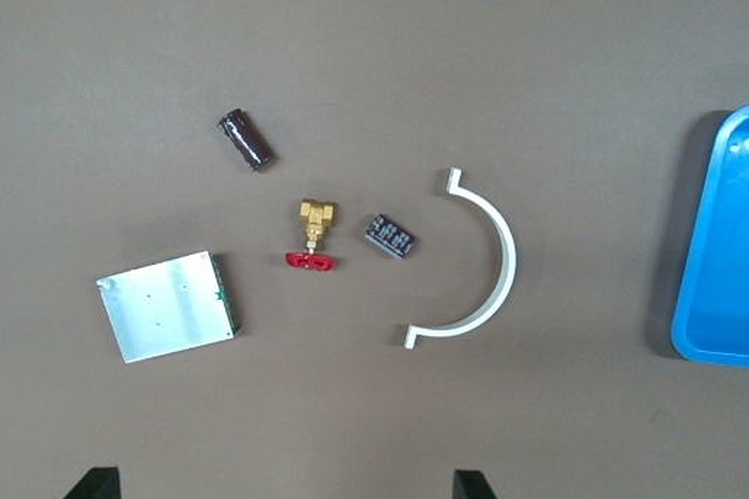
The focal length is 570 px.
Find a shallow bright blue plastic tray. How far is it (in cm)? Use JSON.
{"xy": [729, 310], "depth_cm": 60.7}
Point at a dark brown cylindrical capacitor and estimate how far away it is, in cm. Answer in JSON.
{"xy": [237, 125], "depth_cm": 57.9}
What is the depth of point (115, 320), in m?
0.62
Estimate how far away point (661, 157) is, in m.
0.58
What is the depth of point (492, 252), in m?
0.61
